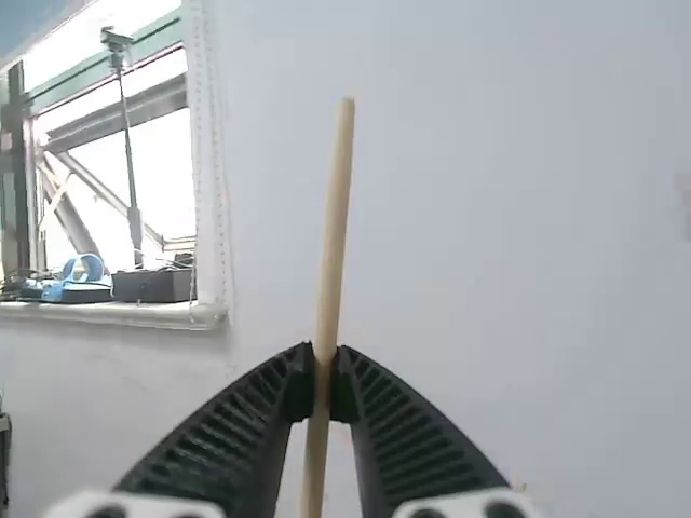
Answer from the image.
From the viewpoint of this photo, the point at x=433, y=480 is 3 inches away.
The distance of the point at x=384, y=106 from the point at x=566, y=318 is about 10 inches.
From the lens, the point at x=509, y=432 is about 18 inches away.
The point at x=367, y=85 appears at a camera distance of 20 inches.
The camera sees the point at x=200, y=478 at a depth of 3 inches.
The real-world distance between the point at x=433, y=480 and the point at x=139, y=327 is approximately 31 inches.
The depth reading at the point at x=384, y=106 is 19 inches.
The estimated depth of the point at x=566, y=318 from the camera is 17 inches.
